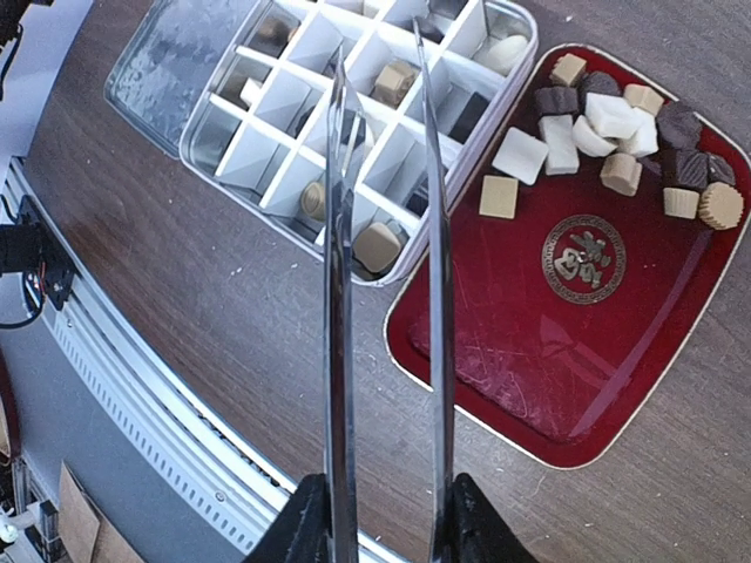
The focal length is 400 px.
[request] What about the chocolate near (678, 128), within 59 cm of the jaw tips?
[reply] yep
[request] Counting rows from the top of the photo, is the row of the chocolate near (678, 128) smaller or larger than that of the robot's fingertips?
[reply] The row number is smaller for the chocolate near (678, 128).
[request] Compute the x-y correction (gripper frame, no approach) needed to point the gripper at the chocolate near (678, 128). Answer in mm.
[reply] It's 173 mm right and 97 mm up.
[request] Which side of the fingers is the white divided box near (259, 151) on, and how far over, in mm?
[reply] Best guess: 85 mm left.
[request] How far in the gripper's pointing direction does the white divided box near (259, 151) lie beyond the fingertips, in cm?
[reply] 20 cm more.
